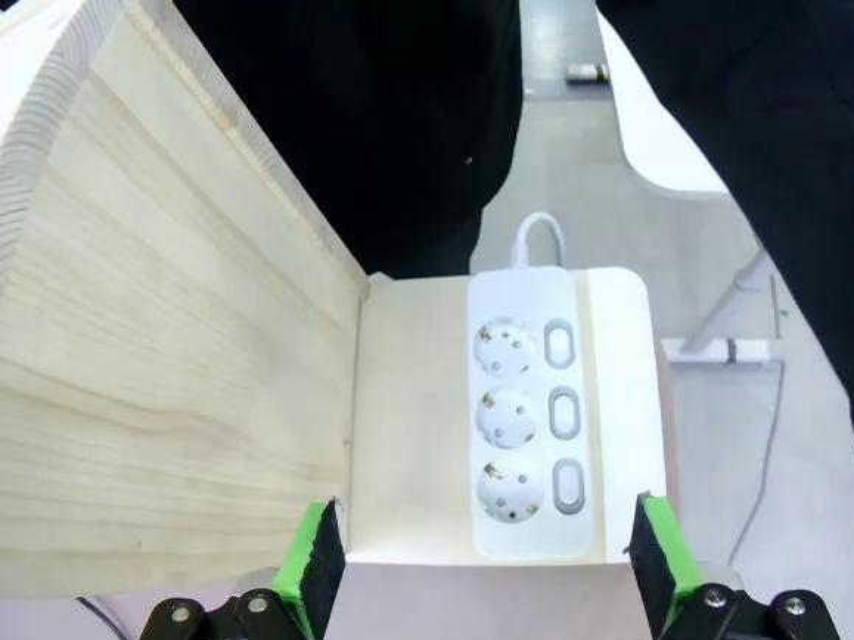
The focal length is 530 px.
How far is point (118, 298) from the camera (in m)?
0.14
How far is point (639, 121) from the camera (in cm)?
47.1
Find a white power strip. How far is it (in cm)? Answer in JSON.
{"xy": [528, 438], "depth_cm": 30.0}
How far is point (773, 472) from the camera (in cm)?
118.8
